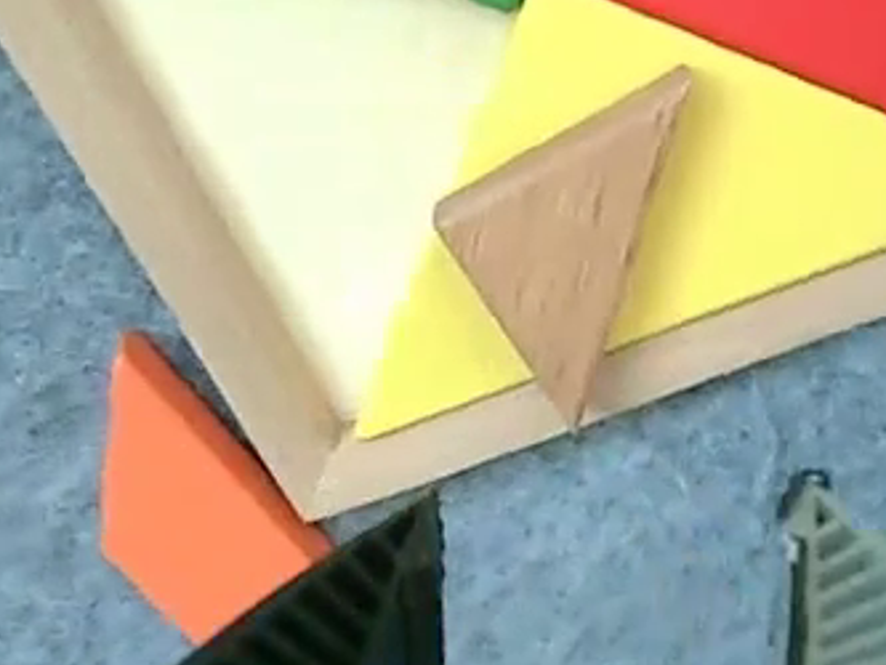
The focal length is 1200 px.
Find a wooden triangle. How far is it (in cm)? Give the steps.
Position in the image: (565, 230)
Edge pixels: (456, 193), (634, 249)
Size in pixels = sqrt((634 - 456)^2 + (249 - 193)^2) = 187 px
True size ≈ 2.2 cm
Depth = focal length * true size / size in pixels = 1200 * 2.2 / 187 = 14.1 cm
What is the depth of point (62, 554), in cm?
18.8
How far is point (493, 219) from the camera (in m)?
0.141
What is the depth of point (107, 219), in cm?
16.4
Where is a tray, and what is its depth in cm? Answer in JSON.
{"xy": [778, 328], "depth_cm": 16.0}
